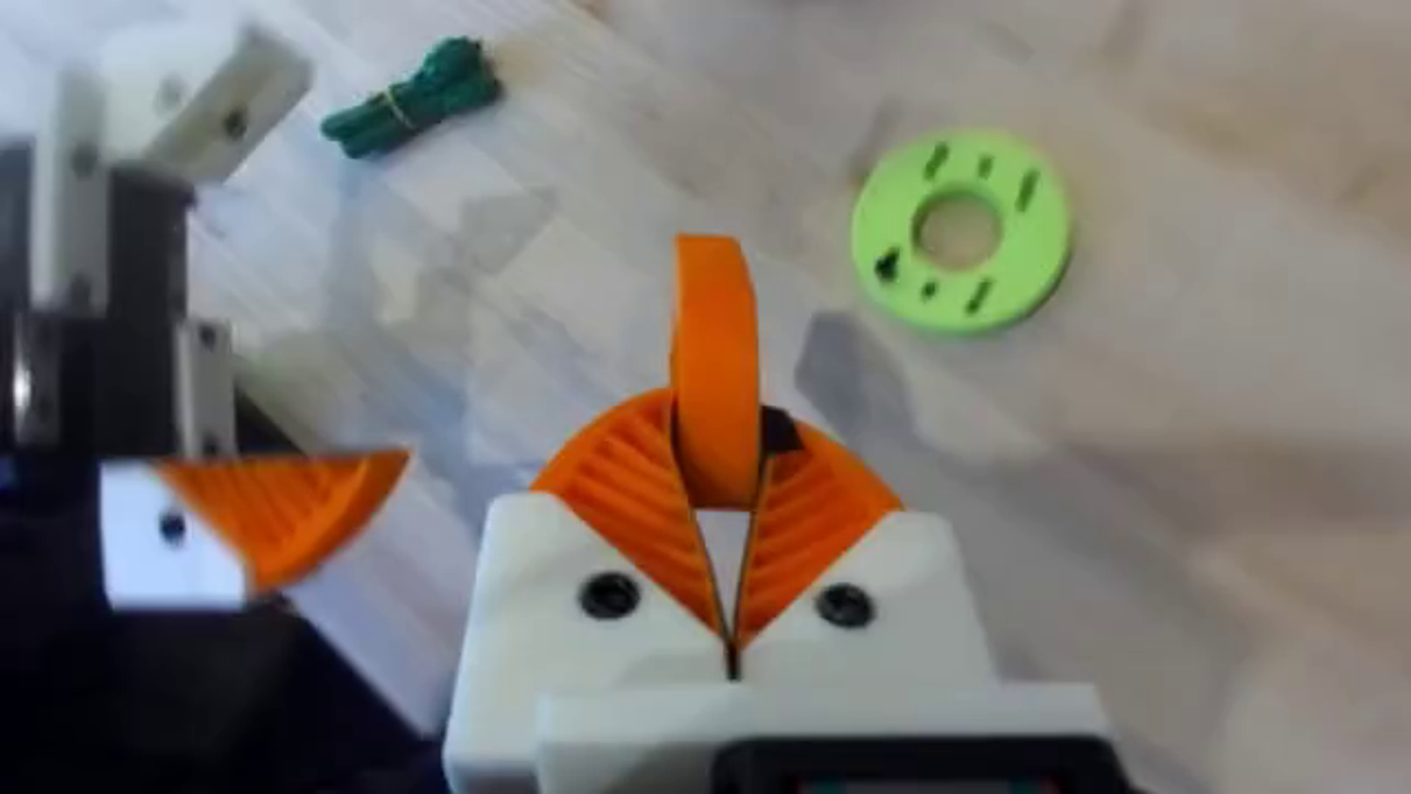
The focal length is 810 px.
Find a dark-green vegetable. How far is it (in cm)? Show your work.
Location: (408, 100)
Opposite edges: (330, 140), (490, 60)
Size in pixels = √((490 - 330)² + (140 - 60)²) = 179 px
Physical size ≈ 9.6 cm
Depth = focal length × physical size / size in pixels = 810 × 9.6 / 179 = 43.4 cm
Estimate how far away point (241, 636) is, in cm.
46.3
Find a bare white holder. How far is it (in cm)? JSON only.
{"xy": [199, 100], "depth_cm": 25.8}
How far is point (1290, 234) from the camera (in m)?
0.317
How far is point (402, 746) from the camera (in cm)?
42.8
